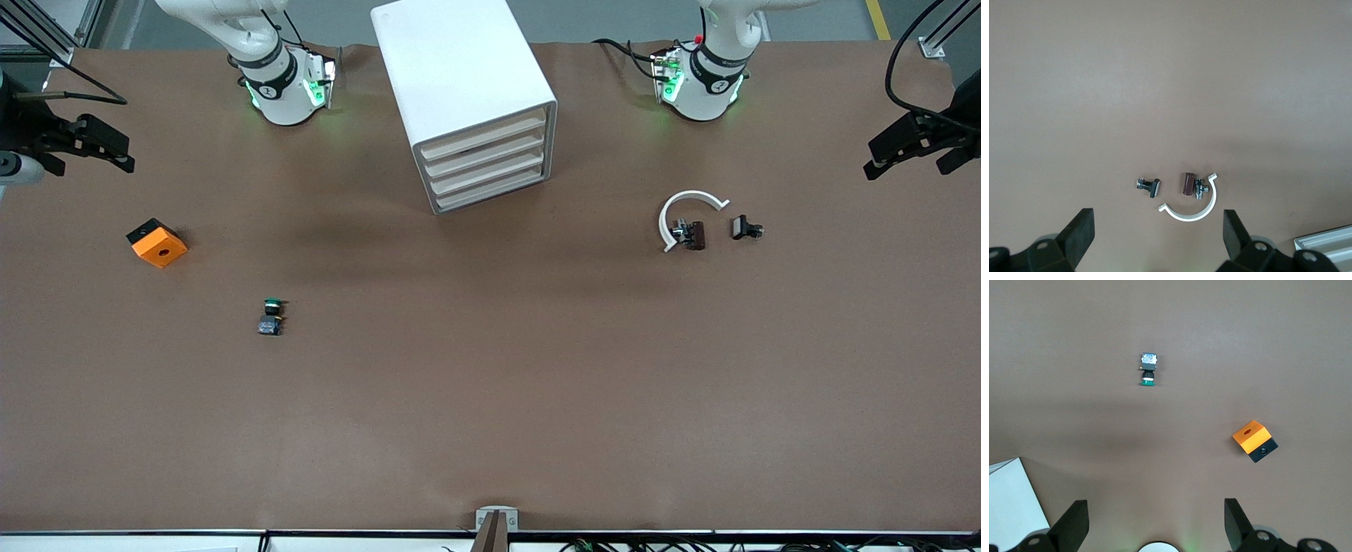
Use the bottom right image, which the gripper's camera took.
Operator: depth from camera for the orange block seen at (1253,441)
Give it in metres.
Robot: 0.559 m
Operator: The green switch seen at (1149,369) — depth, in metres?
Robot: 0.567 m
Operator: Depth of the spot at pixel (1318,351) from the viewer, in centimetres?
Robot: 58.5 cm
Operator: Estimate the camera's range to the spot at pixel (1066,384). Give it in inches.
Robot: 23.5 in
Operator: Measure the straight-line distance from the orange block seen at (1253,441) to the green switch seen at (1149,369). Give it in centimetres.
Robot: 30.6 cm
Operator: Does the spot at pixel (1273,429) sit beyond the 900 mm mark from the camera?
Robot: nope
